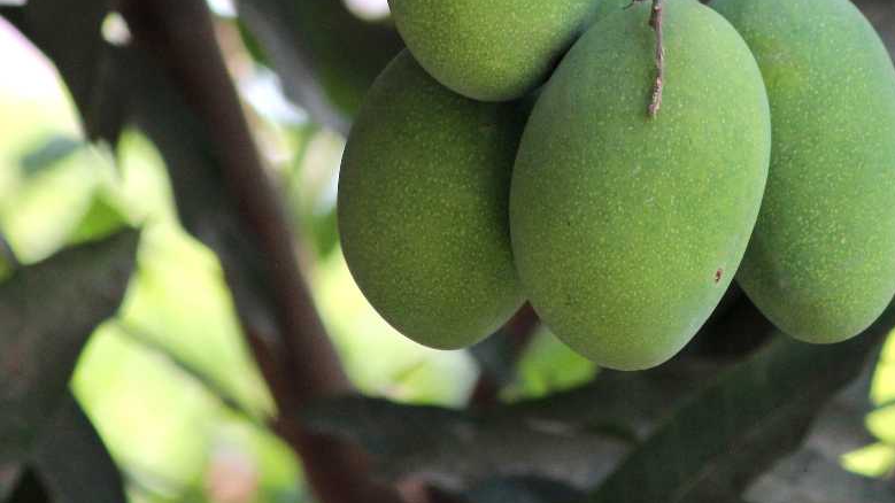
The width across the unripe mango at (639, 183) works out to 0.070 m.
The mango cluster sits 0.715 m from the camera.
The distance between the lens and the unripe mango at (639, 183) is 0.708 m.
